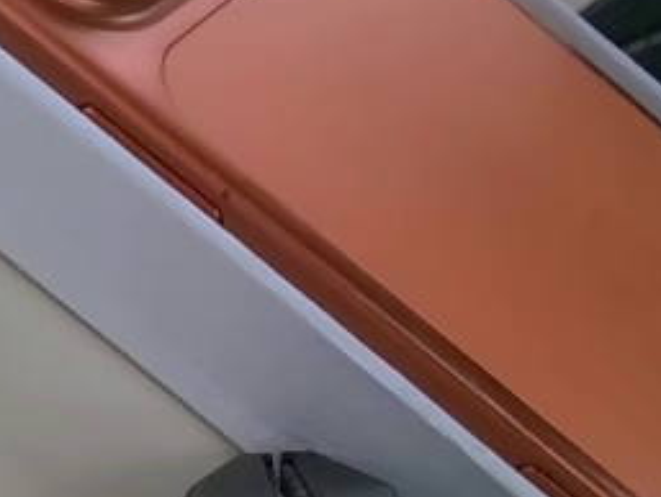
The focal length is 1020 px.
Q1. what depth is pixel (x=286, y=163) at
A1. ~0.104 m

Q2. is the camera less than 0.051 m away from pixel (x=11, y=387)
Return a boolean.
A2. false

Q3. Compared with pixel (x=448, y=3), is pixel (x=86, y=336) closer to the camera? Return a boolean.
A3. true

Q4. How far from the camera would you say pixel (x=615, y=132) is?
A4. ~0.151 m

